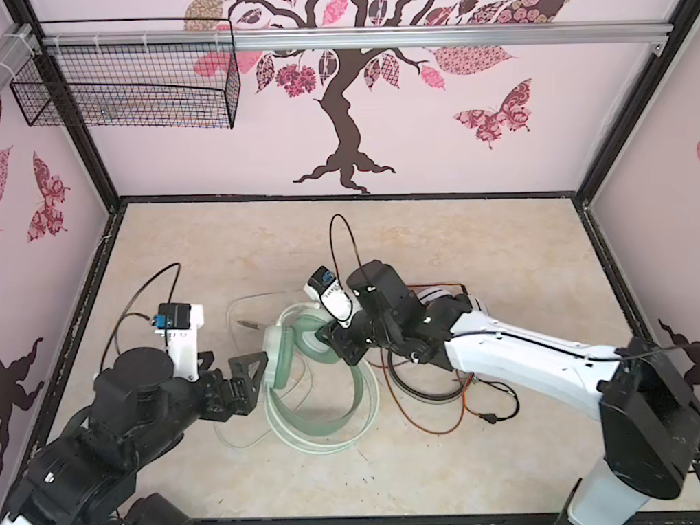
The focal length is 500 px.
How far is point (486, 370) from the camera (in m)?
0.581
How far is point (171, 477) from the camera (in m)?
0.831
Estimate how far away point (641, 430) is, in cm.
44.3
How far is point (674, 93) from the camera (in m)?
0.976
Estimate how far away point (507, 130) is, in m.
1.157
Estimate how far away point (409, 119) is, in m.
1.126
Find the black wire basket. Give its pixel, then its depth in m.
(128, 73), 0.958 m
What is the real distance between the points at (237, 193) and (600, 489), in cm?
97.9
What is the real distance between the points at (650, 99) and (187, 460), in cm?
114.0
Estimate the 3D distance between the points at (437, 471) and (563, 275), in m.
0.524
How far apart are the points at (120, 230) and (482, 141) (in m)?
0.883
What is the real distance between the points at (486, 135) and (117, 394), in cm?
98.7
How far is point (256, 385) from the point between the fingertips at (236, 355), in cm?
7.5
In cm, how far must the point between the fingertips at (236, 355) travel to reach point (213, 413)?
10.6
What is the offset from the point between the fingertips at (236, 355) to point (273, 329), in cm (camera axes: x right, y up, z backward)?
3.9, 1.7, -11.0
